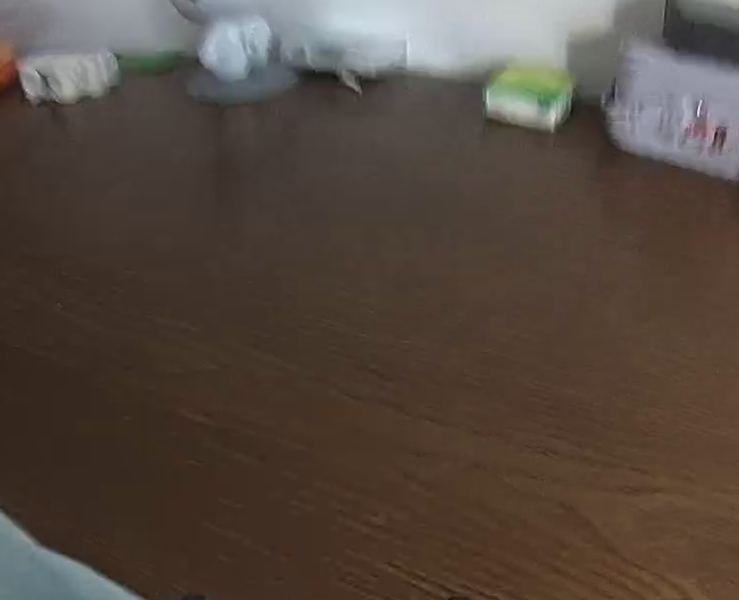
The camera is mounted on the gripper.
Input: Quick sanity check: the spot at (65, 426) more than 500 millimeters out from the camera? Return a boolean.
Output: false
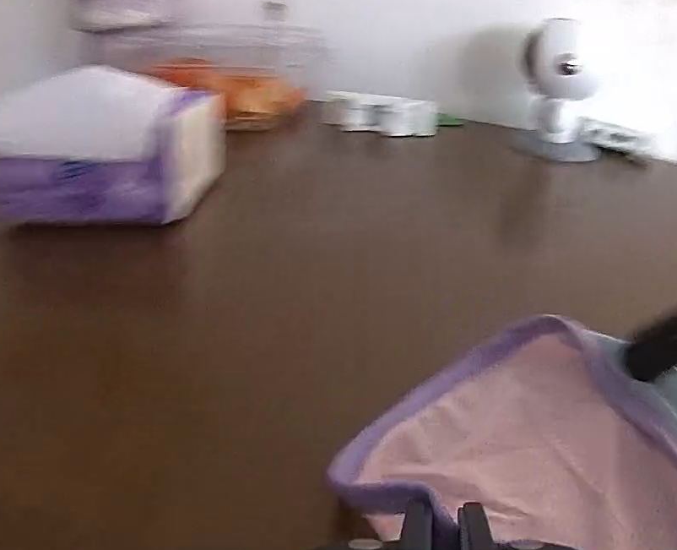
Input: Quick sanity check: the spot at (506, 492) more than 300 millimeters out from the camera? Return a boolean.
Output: false
